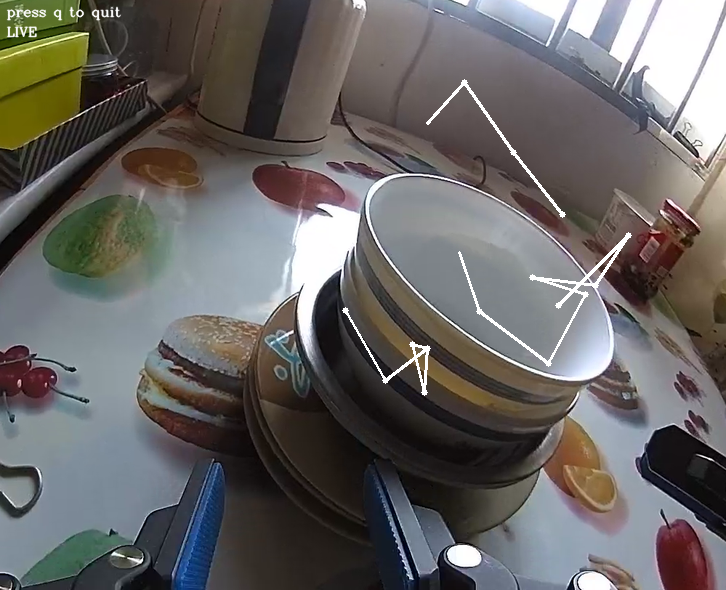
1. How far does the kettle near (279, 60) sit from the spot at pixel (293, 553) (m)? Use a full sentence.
Going straight from the spot at pixel (293, 553) to the kettle near (279, 60) covers 0.327 m.
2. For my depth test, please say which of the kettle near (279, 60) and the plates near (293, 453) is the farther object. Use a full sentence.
Given the kettle near (279, 60) and the plates near (293, 453), the farther one from the lens is the kettle.
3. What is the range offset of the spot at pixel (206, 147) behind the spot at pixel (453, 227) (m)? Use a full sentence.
The depth of the spot at pixel (206, 147) exceeds that of the spot at pixel (453, 227) by 0.187 m.
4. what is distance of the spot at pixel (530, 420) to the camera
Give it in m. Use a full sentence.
The camera sees the spot at pixel (530, 420) at a depth of 0.140 m.
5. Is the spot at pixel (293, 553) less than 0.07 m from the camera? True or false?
False.
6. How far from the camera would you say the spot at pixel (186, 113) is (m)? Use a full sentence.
The z-distance from the camera to the spot at pixel (186, 113) is 0.456 m.
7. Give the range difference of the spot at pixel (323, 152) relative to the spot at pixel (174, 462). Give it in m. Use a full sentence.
The offset in depth of the spot at pixel (323, 152) relative to the spot at pixel (174, 462) is 0.302 m.
